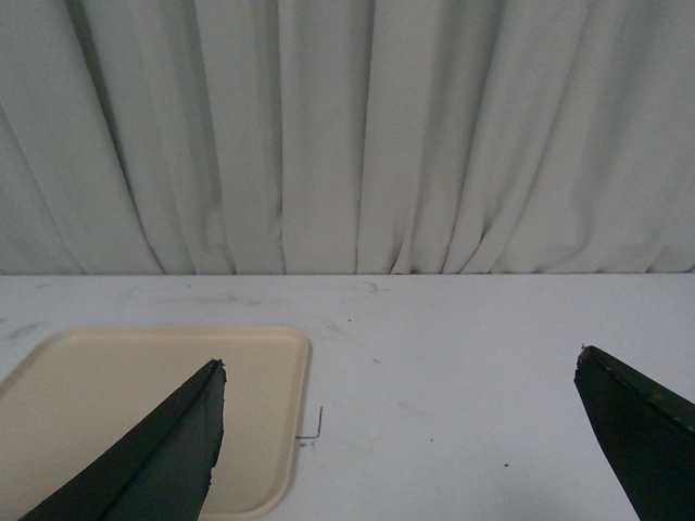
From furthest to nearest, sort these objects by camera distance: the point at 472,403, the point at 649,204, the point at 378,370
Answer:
the point at 649,204, the point at 378,370, the point at 472,403

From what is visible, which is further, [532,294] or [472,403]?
[532,294]

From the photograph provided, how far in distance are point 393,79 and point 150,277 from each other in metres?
0.438

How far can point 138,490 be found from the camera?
0.071m

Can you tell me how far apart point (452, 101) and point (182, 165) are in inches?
12.71

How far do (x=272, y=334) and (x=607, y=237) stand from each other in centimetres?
47.0

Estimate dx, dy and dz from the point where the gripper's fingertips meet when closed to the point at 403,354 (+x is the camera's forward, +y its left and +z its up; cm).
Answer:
(39.4, -5.5, -7.9)

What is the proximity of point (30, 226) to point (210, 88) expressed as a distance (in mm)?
333

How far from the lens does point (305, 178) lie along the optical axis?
528mm

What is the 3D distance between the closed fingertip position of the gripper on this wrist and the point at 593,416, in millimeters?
47

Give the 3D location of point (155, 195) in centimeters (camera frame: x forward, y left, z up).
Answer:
(54.9, 24.5, 8.9)

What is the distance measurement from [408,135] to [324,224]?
0.160 metres

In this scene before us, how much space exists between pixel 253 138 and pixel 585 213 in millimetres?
437

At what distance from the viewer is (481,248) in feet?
1.963

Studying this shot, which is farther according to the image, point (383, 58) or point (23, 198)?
point (23, 198)

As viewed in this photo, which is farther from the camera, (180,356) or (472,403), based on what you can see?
(180,356)

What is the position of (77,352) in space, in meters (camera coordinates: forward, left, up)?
(0.497, 0.313, -0.101)

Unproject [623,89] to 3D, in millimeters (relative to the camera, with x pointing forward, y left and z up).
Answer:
(482, -310, 198)

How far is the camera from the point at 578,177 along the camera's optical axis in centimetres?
54.0

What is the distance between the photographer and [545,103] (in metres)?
0.474

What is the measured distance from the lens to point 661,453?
7.3cm

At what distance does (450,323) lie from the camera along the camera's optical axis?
54.2 cm

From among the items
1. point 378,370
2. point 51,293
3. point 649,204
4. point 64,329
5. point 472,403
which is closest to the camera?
point 472,403

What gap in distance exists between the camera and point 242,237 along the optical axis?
581 mm

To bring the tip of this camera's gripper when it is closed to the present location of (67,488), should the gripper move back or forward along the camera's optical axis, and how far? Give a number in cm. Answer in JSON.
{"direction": "back", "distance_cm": 3.3}

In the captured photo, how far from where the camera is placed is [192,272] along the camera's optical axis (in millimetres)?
633

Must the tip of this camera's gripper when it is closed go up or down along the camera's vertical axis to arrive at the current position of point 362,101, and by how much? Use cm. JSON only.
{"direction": "up", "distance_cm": 20.6}
